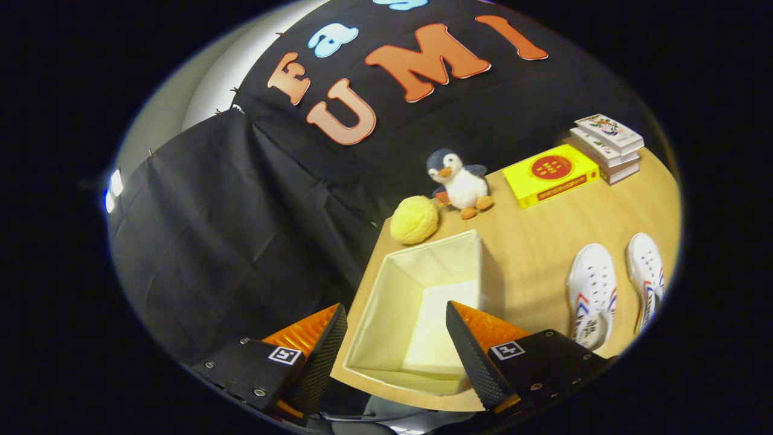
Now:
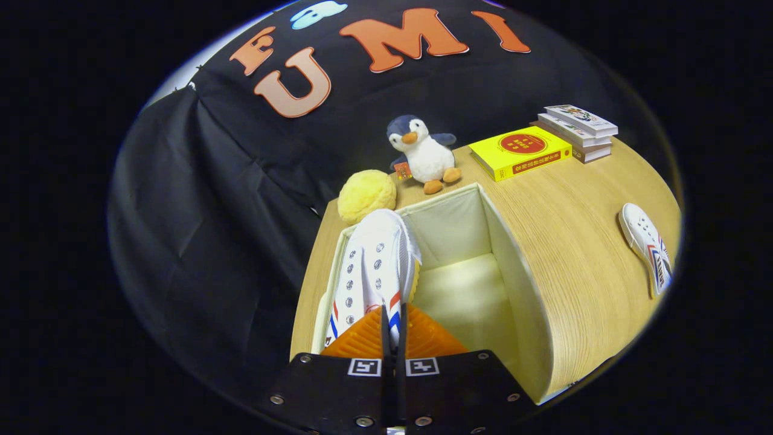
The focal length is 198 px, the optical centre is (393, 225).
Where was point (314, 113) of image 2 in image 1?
[365, 140]
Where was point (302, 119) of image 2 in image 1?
[356, 146]
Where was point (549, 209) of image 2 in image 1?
[561, 239]
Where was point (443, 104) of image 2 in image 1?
[479, 127]
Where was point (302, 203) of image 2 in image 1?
[363, 218]
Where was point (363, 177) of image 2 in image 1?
[409, 206]
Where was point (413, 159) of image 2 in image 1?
[450, 190]
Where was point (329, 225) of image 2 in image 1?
[384, 242]
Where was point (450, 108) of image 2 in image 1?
[487, 130]
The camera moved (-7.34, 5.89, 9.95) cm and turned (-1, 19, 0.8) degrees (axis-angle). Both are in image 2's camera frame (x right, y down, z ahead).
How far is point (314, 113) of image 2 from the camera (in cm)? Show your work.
Match in image 1: (365, 140)
Lens distortion: too large to triangulate
Estimated depth ~ 58.3 cm
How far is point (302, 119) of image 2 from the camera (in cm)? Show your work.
Match in image 1: (356, 146)
Lens distortion: too large to triangulate
Estimated depth ~ 59.8 cm
